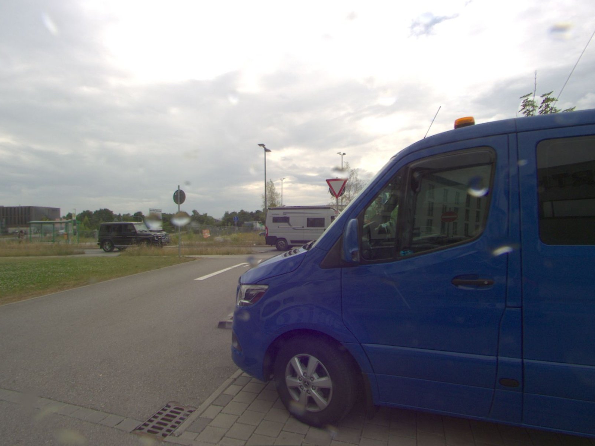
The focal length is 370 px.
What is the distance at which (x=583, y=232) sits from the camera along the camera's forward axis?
7.79ft

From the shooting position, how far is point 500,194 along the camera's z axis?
2.43 metres

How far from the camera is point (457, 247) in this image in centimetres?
251

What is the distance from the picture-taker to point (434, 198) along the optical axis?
8.50 feet

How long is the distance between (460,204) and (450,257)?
0.36 metres

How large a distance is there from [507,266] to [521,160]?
2.17ft

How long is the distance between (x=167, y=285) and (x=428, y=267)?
290 inches

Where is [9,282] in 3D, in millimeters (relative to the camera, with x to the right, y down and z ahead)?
(-7016, 1392, 8520)

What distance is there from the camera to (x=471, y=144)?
8.27 feet

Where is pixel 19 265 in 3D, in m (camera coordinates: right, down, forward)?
(-9.46, 1.38, 11.92)

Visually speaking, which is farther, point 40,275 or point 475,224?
point 40,275

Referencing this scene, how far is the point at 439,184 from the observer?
259cm

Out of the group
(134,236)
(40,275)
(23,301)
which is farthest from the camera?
(134,236)

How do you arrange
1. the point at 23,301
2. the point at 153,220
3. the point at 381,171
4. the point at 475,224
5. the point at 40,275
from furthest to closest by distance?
the point at 153,220, the point at 40,275, the point at 23,301, the point at 381,171, the point at 475,224

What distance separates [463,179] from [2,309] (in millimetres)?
7670

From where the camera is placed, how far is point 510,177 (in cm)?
242

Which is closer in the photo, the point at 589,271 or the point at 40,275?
the point at 589,271

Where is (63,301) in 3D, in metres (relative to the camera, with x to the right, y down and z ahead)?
(-4.67, 1.50, 7.03)

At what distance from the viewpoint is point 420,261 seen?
2549mm

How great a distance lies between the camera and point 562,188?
2.34 m

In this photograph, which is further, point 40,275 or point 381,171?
point 40,275

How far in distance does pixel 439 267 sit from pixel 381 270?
383 mm

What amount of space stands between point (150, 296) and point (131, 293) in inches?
25.6
